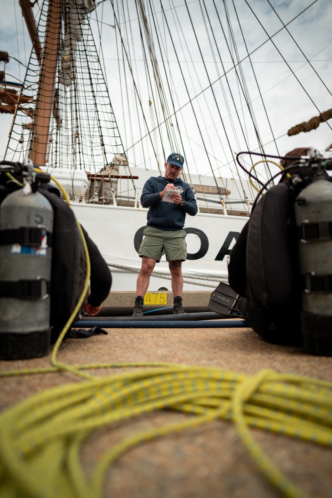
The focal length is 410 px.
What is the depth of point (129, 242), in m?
6.860
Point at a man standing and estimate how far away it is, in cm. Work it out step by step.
Position in the image: (165, 228)
Edges: (141, 315), (174, 152)
Apparent size = sqrt((174 - 141)^2 + (315 - 152)^2) = 166 px
Actual size: about 193.0 cm
Depth = focal length * actual size / apparent size = 410 * 193.0 / 166 = 476.7 cm
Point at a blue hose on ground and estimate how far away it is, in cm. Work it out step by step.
Position in the image: (160, 323)
Edges: (71, 325), (246, 323)
Apparent size = sqrt((246 - 71)^2 + (325 - 323)^2) = 175 px
Actual size: about 147.4 cm
Depth = focal length * actual size / apparent size = 410 * 147.4 / 175 = 345.3 cm
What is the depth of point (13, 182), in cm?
258.1
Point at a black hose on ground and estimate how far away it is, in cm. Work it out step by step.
Position in the image: (165, 317)
Edges: (76, 321), (238, 315)
Apparent size = sqrt((238 - 76)^2 + (321 - 315)^2) = 162 px
Actual size: about 152.9 cm
Depth = focal length * actual size / apparent size = 410 * 152.9 / 162 = 387.0 cm
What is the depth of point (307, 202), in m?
2.395
